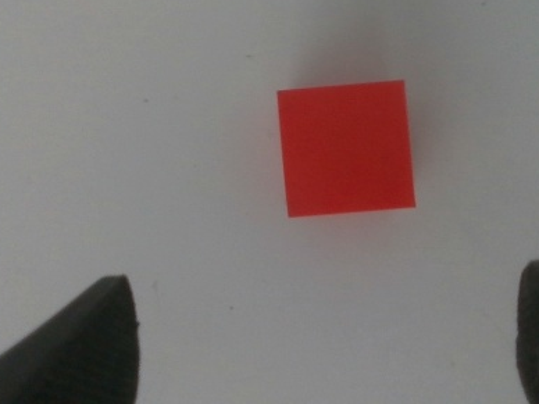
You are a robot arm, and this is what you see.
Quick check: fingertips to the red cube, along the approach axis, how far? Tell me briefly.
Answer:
It's 12.4 centimetres.
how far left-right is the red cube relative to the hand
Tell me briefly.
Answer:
0.9 centimetres to the right, approximately.
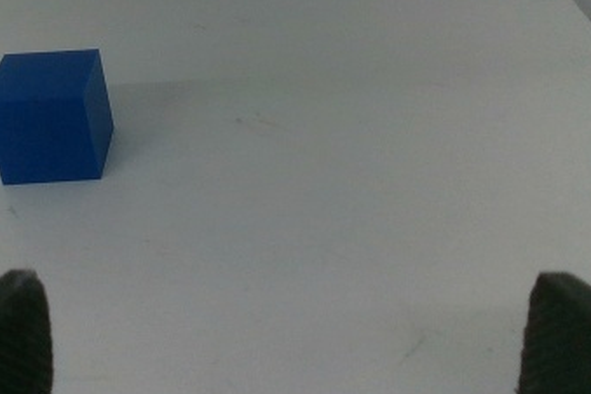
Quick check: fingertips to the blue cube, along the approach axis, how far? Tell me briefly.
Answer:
It's 26.2 centimetres.
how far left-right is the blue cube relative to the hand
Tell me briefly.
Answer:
10.6 centimetres to the left, approximately.
